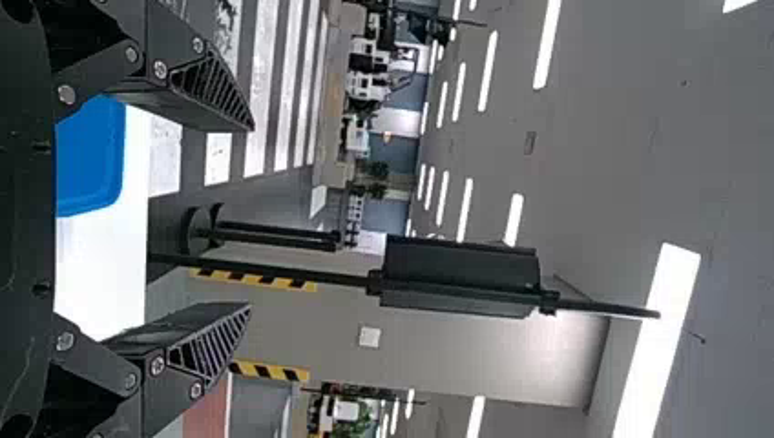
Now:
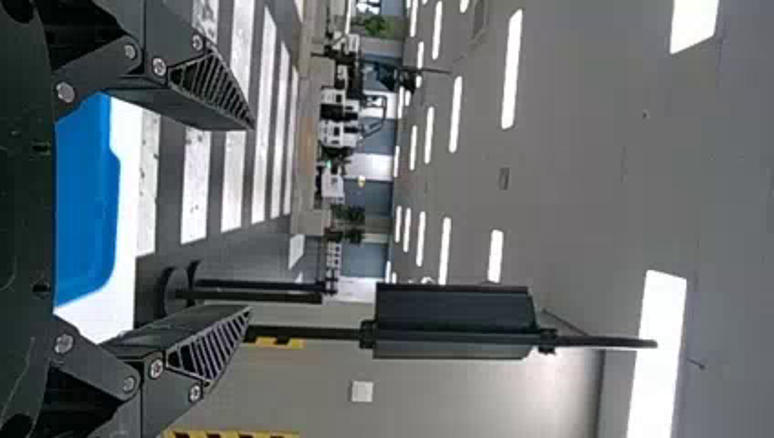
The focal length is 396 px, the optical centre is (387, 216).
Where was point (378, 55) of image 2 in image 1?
[413, 4]
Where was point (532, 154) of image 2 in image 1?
[561, 117]
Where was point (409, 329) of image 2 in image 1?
[415, 281]
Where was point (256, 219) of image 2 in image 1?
[279, 168]
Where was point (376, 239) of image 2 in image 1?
[398, 196]
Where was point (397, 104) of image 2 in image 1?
[429, 58]
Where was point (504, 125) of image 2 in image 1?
[536, 85]
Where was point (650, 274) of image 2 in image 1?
[665, 247]
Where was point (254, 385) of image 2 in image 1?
[269, 323]
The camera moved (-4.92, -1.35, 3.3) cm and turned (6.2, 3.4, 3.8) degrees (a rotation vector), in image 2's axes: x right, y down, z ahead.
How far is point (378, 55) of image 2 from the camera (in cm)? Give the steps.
In image 1: (413, 4)
Lens distortion: small
Without the rotation = (413, 4) rotated by (-6.2, -3.4, -3.8) degrees = (377, 56)
Parallax in x = 377 − 378 = -1 px, too small to triangulate
Estimated depth ≈ 1081.0 cm
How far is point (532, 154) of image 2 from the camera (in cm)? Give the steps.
In image 1: (561, 117)
Lens distortion: small
Without the rotation = (561, 117) rotated by (-6.2, -3.4, -3.8) degrees = (525, 153)
Parallax in x = 525 − 532 = -7 px, too small to triangulate
Estimated depth ≈ 363.1 cm
